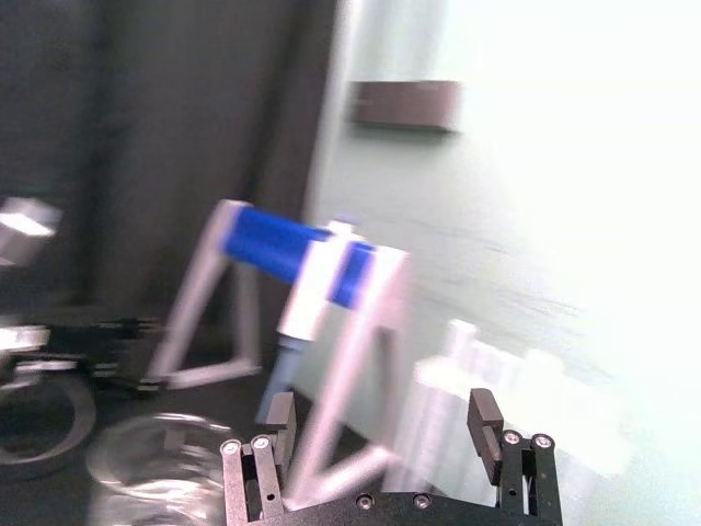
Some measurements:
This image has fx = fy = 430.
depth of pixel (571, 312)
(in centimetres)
Approximately 69 centimeters.
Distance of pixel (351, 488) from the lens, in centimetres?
Approximately 49 centimeters.
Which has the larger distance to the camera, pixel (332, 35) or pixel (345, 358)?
Pixel (332, 35).
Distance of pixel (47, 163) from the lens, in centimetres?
Approximately 73 centimeters.
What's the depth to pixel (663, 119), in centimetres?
Approximately 61 centimeters.
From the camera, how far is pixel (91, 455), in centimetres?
Approximately 45 centimeters.
